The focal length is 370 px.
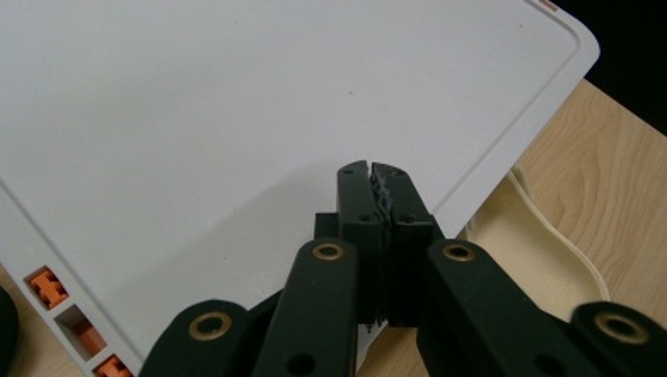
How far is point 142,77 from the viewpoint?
0.12 metres

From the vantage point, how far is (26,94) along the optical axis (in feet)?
0.36

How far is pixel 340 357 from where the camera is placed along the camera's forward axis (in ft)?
0.16

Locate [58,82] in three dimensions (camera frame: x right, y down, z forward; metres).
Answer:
(-0.085, -0.033, 0.114)

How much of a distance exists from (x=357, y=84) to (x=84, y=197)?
94 mm

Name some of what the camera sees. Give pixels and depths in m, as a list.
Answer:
- white top panel (229, 96): 0.124 m

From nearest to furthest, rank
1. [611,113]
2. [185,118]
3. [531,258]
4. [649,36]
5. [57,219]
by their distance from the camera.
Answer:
[57,219]
[185,118]
[531,258]
[611,113]
[649,36]

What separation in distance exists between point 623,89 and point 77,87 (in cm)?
67.9

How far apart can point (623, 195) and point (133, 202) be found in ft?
1.47

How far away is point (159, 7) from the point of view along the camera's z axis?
0.14 metres

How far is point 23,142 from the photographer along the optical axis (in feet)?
0.33

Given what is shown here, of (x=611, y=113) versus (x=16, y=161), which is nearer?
(x=16, y=161)

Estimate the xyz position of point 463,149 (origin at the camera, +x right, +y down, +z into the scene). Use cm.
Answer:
(4.6, -1.4, 13.1)

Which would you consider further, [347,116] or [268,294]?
[347,116]

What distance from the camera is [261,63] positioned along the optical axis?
0.441 ft

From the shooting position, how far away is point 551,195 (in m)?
0.36

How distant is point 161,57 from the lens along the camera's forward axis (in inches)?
5.00

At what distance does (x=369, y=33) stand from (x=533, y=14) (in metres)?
0.09
